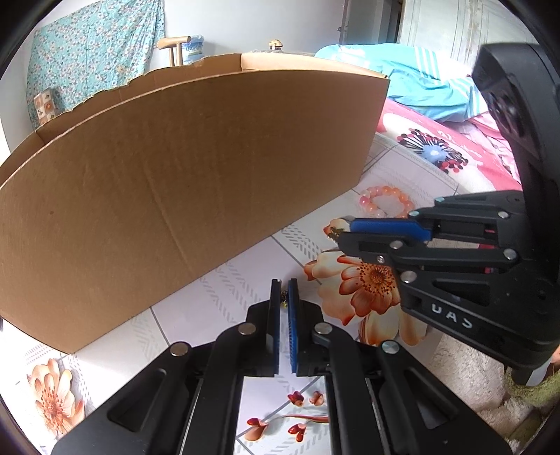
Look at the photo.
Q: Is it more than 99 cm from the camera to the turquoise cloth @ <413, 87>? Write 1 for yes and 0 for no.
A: 0
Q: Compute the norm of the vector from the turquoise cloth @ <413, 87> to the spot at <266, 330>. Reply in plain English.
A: Best guess: 70.2 cm.
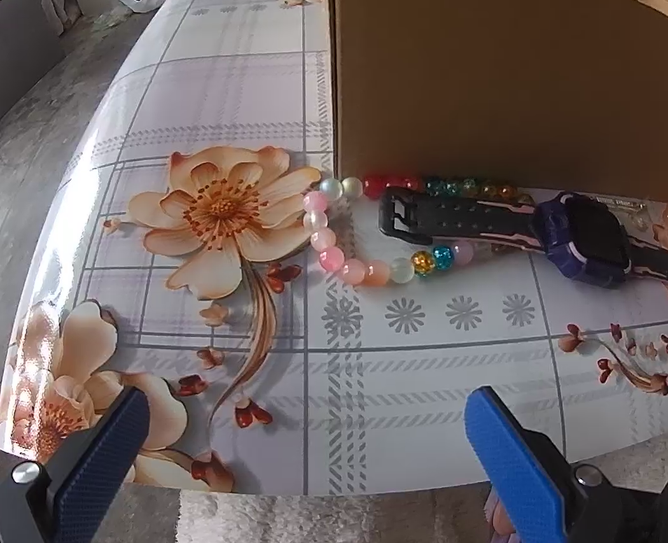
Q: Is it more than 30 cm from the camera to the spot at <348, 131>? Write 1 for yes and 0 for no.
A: 0
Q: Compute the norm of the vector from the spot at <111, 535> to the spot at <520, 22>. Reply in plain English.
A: Best guess: 80.5 cm.
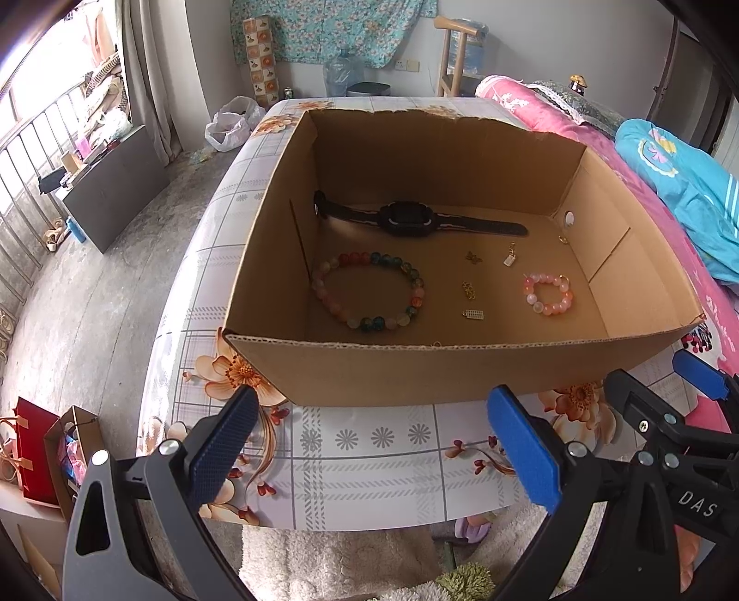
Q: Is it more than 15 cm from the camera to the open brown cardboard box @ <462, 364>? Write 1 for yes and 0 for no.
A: 0
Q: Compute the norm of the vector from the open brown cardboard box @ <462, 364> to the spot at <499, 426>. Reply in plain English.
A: Best guess: 3.0 cm.
